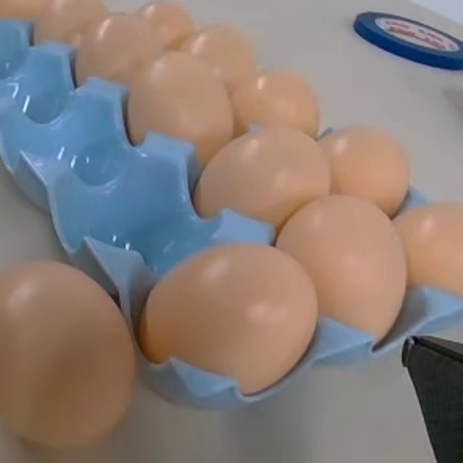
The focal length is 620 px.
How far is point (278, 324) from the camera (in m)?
0.15
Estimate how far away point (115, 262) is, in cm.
16.7
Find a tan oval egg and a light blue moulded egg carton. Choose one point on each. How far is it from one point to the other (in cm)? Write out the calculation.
Tan oval egg: at (233, 311), depth ≈ 14.7 cm
Light blue moulded egg carton: at (115, 196), depth ≈ 21.4 cm
Gap in the image plane ≈ 5.2 cm
Depth gap = 21.4 - 14.7 = 6.7 cm
Distance = √(gap in the image plane² + depth gap²) = √(5.2² + 6.7²) = 8.5 cm
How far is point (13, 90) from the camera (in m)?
0.26
